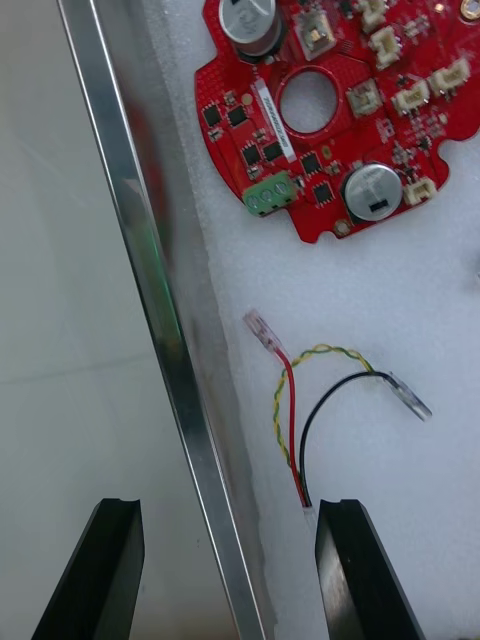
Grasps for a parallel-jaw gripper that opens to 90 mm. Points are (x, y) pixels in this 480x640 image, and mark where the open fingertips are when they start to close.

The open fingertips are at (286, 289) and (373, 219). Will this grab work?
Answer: No

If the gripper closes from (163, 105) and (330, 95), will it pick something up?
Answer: No

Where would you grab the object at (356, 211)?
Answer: [[325, 231], [419, 142]]

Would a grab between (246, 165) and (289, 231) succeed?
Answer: Yes

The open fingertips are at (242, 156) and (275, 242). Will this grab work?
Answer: Yes

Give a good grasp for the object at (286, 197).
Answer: [[253, 148], [291, 238]]

